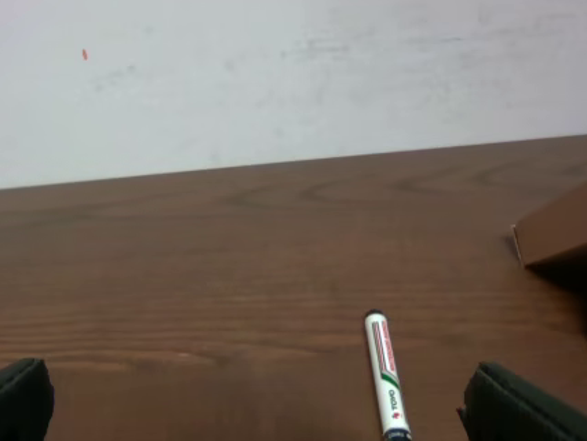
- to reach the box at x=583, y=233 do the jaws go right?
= Yes.
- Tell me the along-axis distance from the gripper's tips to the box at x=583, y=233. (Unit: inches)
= 7.6
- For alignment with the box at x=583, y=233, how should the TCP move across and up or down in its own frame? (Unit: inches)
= right 8.6; down 2.4
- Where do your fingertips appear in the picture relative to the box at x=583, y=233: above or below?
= Below.
